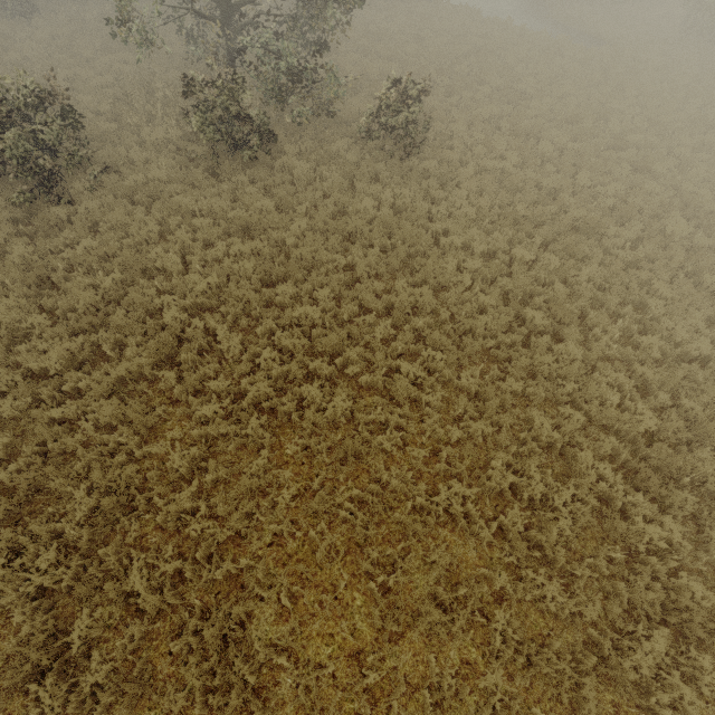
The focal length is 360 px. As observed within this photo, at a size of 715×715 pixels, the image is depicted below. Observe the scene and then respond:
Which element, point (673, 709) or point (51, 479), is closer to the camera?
point (673, 709)

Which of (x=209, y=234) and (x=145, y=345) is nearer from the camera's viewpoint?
(x=145, y=345)

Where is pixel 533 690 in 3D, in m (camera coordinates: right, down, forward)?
(2.57, 4.87, 5.22)

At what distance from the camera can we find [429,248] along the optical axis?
10.6 metres

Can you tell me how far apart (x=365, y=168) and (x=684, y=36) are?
28.3m

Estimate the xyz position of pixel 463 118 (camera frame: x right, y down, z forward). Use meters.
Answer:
(4.43, -10.00, 14.98)

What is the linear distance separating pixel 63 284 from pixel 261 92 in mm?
9054

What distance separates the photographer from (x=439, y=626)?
523cm

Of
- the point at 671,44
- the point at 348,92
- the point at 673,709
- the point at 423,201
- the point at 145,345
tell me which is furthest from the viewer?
the point at 671,44

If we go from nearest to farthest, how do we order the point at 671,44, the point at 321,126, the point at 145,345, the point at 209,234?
the point at 145,345 → the point at 209,234 → the point at 321,126 → the point at 671,44

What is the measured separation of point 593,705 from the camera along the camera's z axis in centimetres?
475

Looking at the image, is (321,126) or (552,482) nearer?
(552,482)

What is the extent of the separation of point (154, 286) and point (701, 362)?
13834 mm

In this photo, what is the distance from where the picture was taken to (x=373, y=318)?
29.1 ft

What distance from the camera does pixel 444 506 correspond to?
21.4 ft

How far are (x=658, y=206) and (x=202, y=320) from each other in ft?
50.7

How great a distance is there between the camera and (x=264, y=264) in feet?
32.7

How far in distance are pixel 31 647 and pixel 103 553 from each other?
127 centimetres

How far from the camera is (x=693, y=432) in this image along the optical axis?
290 inches

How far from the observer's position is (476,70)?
17688 mm

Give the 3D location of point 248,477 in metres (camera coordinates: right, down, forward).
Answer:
(-1.93, 2.12, 6.32)

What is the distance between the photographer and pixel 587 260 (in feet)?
33.9
